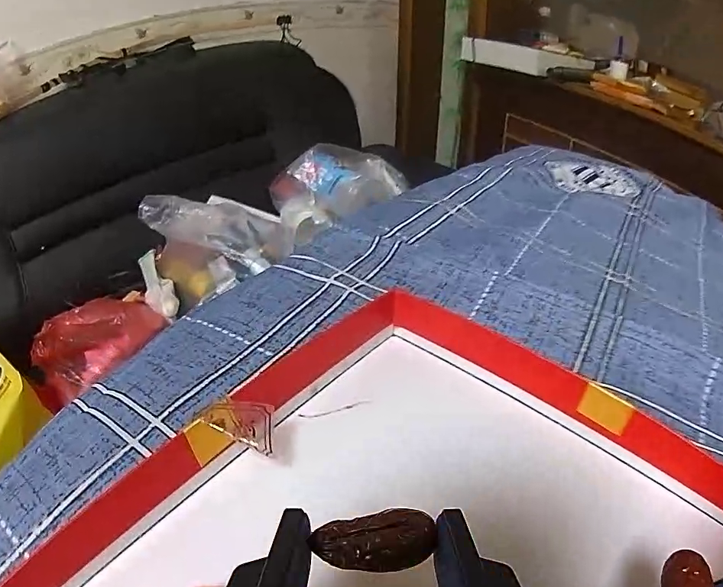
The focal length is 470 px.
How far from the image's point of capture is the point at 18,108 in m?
0.791

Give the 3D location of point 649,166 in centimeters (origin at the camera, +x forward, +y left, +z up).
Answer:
(73.8, -52.0, 26.6)

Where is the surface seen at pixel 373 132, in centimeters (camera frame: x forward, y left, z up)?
(145.0, -3.7, 52.1)

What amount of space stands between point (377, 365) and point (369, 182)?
666 millimetres

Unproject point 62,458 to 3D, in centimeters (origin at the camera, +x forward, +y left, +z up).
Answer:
(17.7, 14.0, -6.8)

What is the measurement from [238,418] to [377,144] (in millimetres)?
1246

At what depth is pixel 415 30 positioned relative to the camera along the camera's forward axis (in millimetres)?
1157

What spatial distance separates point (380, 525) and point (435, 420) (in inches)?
4.17

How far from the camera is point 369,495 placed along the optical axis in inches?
6.81

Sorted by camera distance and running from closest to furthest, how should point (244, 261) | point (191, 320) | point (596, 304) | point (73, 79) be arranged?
1. point (191, 320)
2. point (596, 304)
3. point (244, 261)
4. point (73, 79)

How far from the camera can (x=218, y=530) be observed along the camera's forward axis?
15.6 cm

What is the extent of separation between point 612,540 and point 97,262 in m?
0.922

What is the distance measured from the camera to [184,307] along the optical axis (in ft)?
2.437

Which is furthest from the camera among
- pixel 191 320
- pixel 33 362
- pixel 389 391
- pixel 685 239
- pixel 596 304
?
pixel 33 362

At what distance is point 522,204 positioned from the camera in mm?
425

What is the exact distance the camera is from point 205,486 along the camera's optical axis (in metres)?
0.173

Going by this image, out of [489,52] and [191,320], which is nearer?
[191,320]

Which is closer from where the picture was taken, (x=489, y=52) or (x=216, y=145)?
(x=489, y=52)

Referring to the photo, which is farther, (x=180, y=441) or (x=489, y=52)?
(x=489, y=52)

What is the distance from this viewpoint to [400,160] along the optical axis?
1.201 metres

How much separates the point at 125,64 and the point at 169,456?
43.15 inches

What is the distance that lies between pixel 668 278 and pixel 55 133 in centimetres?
102.7

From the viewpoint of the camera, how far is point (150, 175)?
0.911 m
